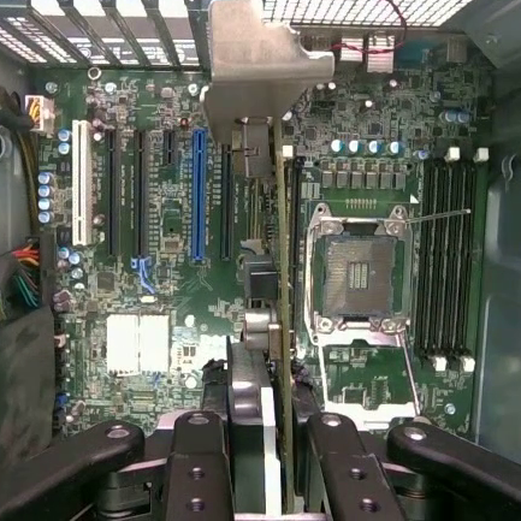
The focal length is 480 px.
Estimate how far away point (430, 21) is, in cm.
28.4
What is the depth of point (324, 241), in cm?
34.0
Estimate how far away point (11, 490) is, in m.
0.078
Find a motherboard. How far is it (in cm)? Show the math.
Location: (158, 213)
Edge pixels: (55, 241), (481, 241)
Apparent size = 481 - 55 = 426 px
Real size: about 30.7 cm
Distance from the camera = focal length * real size / apparent size = 480 * 30.7 / 426 = 34.6 cm
